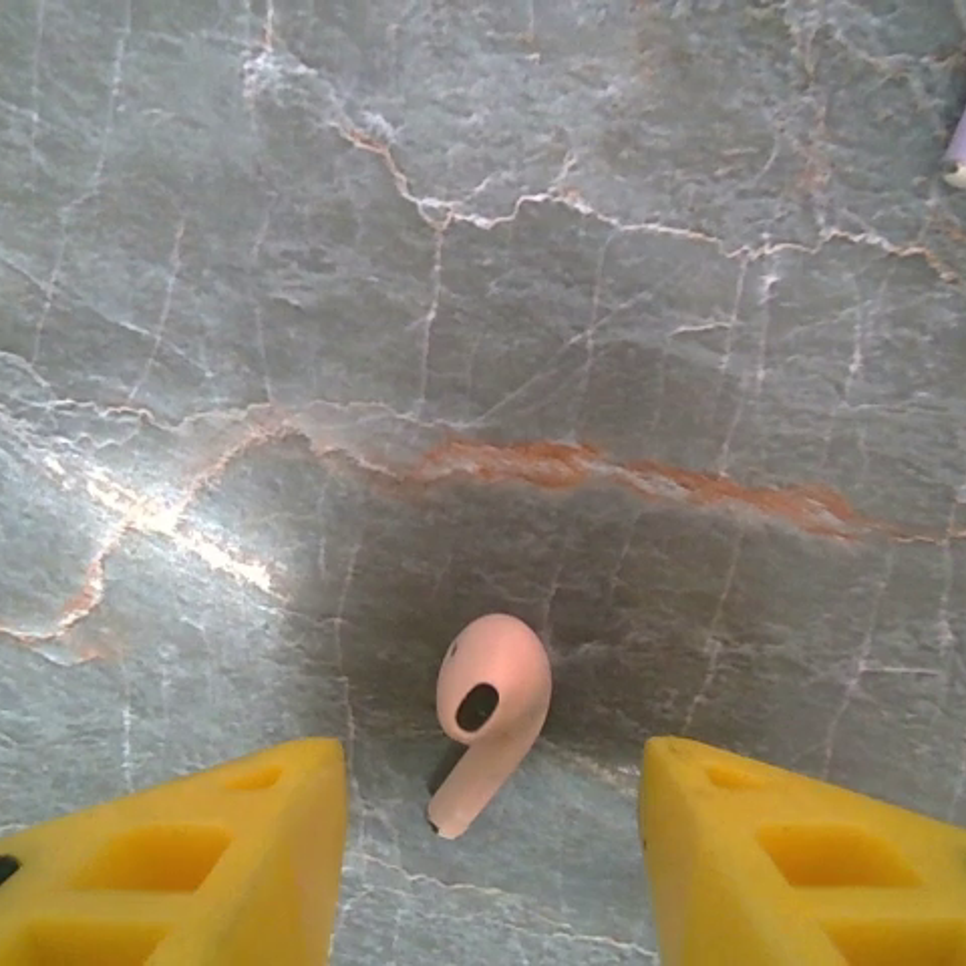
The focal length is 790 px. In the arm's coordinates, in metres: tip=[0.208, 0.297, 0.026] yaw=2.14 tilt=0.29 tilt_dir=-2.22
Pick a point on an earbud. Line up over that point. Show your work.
Earbud: at (494, 675)
Spot straight below the gripper: (498, 747)
Error right in the picture ≈ 0.000 m
Error up in the picture ≈ 0.011 m
Picture right, in the arm's axes = (cos(yaw), sin(yaw)) = (cos(2.14), sin(2.14)) = (-0.539, 0.842)
Picture up, in the arm's axes = (-sin(yaw), cos(yaw)) = (-0.842, -0.539)
Move = error right × picture right + error up × picture up = 0.000 × (-0.539, 0.842) + 0.011 × (-0.842, -0.539) = (-0.009, -0.006) m
New position = tip + move = (0.208, 0.297) + (-0.009, -0.006) = (0.199, 0.291) m
Distance to move = √((-0.009)² + (-0.006)²) = 0.011 m
Lined up to begin with (within 0.02 m)? 0.011 < 0.02, so yes
